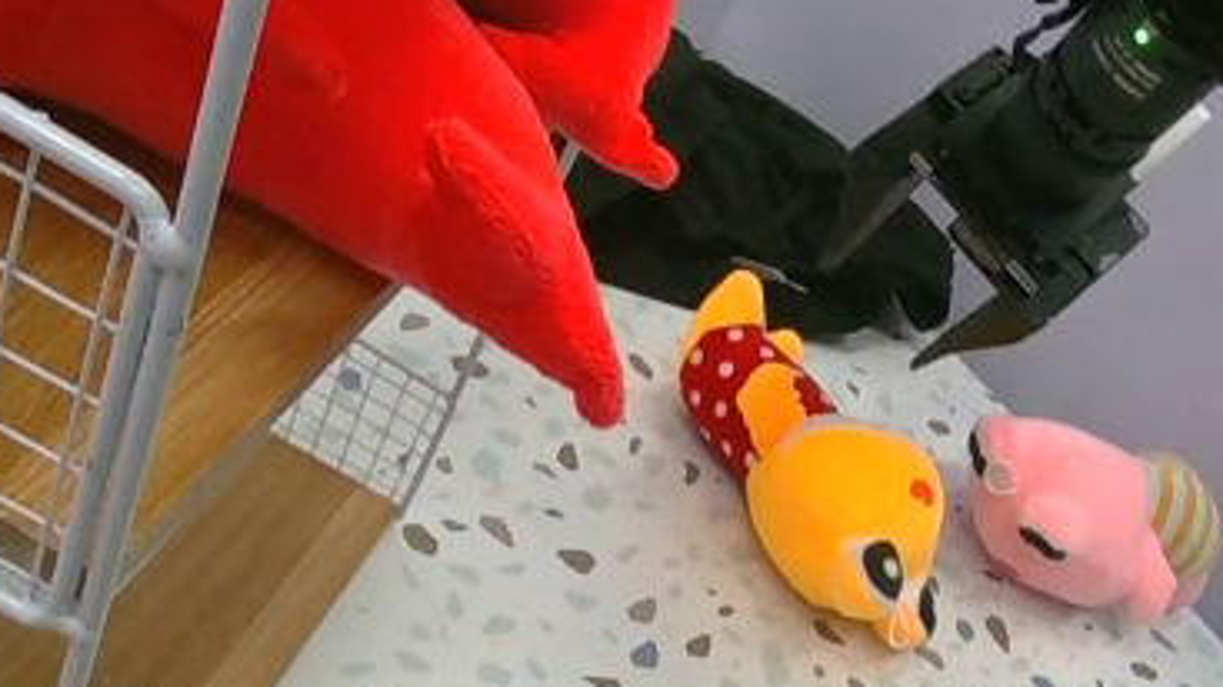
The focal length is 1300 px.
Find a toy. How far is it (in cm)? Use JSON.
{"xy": [844, 498], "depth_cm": 60.9}
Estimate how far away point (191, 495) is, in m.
0.209
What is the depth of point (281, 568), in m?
0.510
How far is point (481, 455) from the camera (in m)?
0.627
